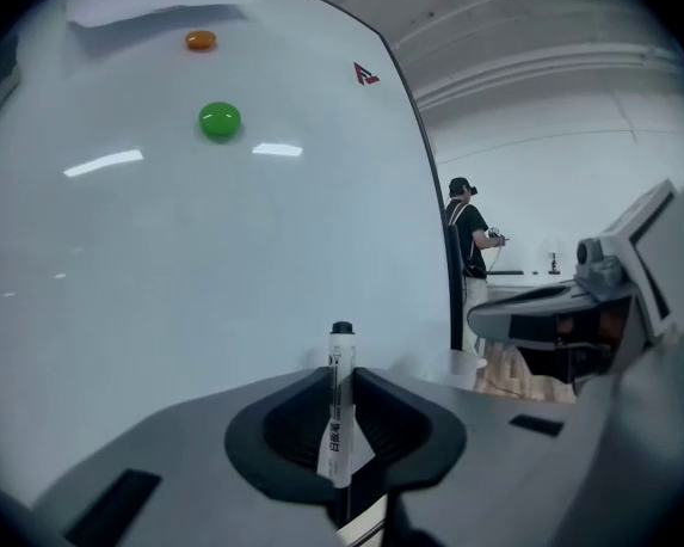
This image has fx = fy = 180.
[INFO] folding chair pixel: no folding chair in this image
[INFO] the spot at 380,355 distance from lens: 19.1 cm
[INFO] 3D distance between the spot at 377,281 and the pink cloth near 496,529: no pink cloth in this image
